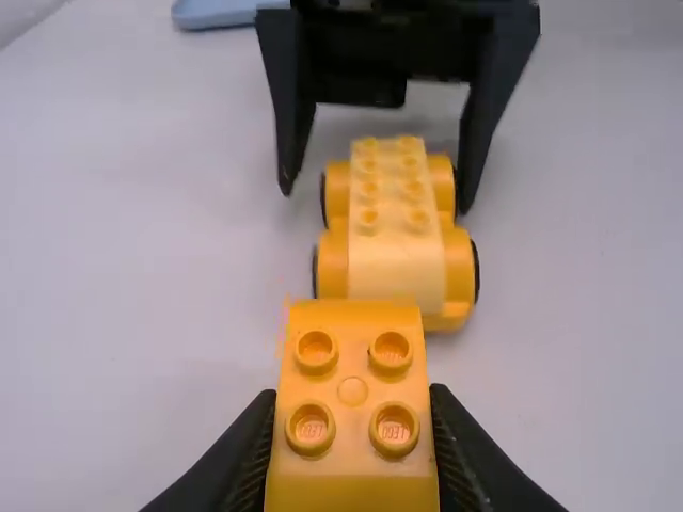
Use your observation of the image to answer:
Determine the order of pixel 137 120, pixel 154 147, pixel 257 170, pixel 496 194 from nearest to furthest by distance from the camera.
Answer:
pixel 496 194 → pixel 257 170 → pixel 154 147 → pixel 137 120

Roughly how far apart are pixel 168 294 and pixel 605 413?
0.17m

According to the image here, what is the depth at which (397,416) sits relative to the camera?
86mm

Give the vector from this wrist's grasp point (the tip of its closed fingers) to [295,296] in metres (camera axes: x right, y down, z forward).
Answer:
(-0.024, -0.019, 0.084)

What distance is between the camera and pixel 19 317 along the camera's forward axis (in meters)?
0.18

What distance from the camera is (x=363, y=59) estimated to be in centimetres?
19.7

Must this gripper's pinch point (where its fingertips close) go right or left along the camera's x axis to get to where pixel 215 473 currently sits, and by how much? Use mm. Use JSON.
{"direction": "left", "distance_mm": 20}

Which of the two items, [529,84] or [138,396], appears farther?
[529,84]

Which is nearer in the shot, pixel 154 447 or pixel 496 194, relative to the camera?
pixel 154 447

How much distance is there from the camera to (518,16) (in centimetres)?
16.9

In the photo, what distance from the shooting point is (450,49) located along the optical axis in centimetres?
18.4

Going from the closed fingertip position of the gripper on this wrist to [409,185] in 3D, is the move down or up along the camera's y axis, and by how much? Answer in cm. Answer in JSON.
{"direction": "up", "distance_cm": 6.2}

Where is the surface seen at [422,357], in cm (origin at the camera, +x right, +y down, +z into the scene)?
(1.6, 2.2, 9.4)

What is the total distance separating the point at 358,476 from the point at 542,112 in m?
0.26

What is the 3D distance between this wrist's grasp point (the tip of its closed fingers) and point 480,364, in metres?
0.07

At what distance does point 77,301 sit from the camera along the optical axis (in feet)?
0.61

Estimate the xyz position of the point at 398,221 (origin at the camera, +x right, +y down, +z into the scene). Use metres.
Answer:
(0.016, -0.013, 0.144)

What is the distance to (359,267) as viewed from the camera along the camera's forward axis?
0.14m

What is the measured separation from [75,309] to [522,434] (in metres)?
0.19

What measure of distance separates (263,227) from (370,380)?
135mm

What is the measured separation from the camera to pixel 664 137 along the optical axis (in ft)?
0.78

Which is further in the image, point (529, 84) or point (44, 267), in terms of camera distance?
point (529, 84)

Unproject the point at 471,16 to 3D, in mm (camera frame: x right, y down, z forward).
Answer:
(50, -101, 172)

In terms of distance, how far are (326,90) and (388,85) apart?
0.107 feet

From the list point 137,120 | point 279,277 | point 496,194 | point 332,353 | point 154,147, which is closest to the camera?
point 332,353

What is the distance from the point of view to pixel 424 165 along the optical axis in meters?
0.17

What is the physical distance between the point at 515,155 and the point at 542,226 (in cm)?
5.9
